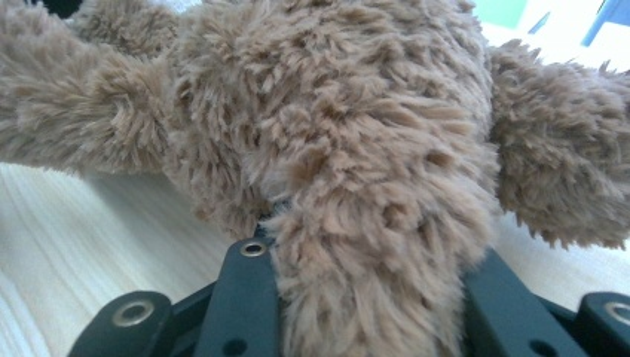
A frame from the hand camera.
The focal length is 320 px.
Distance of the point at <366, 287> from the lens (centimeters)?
Depth: 6.0 centimeters.

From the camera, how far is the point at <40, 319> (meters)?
It's roughly 0.155 meters from the lens.

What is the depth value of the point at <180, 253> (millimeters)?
Its depth is about 180 millimeters.

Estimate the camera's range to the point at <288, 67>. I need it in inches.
About 3.0 inches.

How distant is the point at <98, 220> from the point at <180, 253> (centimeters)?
I get 6.1 centimeters.

